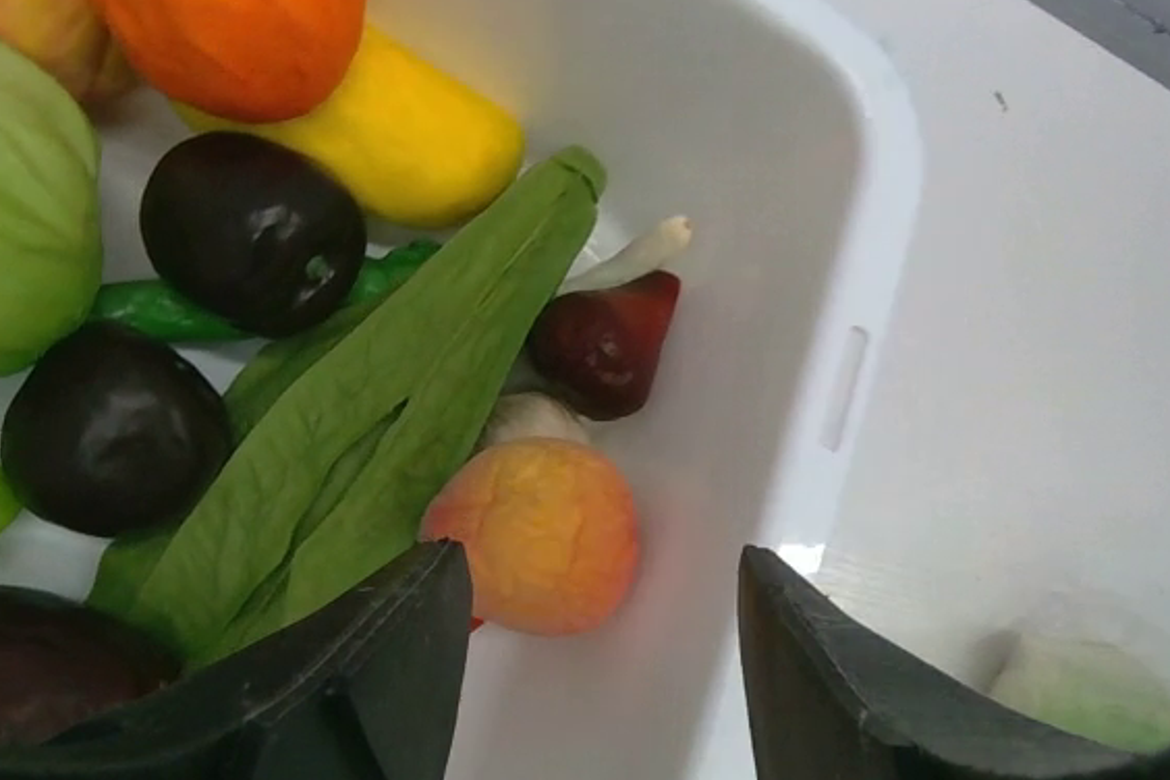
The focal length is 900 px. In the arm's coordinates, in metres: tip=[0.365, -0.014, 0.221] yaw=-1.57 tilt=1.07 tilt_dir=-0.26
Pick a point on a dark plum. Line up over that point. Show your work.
Dark plum: pixel (119, 428)
Spot straight below the gripper: (385, 563)
Error right in the image ≈ -0.087 m
Error up in the image ≈ 0.037 m
Image right, in the arm's axes = (cos(yaw), sin(yaw)) = (cos(-1.57), sin(-1.57)) = (0.001, -1.000)
Image up, in the arm's axes = (-sin(yaw), cos(yaw)) = (1.000, 0.001)
Move = error right × image right + error up × image up = -0.087 × (0.001, -1.000) + 0.037 × (1.000, 0.001) = (0.037, 0.087) m
Target = tip + move = (0.365, -0.014) + (0.037, 0.087) = (0.402, 0.073) m
Distance to move = √(0.037² + 0.087²) = 0.095 m
Lined up to begin with (within 0.02 m)? 0.095 ≥ 0.02, so no
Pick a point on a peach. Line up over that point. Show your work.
Peach: pixel (534, 507)
Spot straight below the gripper: (385, 563)
Error right in the image ≈ 0.026 m
Error up in the image ≈ 0.016 m
Image right, in the arm's axes = (cos(yaw), sin(yaw)) = (cos(-1.57), sin(-1.57)) = (0.001, -1.000)
Image up, in the arm's axes = (-sin(yaw), cos(yaw)) = (1.000, 0.001)
Move = error right × image right + error up × image up = 0.026 × (0.001, -1.000) + 0.016 × (1.000, 0.001) = (0.016, -0.026) m
Target = tip + move = (0.365, -0.014) + (0.016, -0.026) = (0.381, -0.040) m
Distance to move = √(0.016² + (-0.026)²) = 0.031 m
Lined up to begin with (within 0.02 m)? 0.031 ≥ 0.02, so no
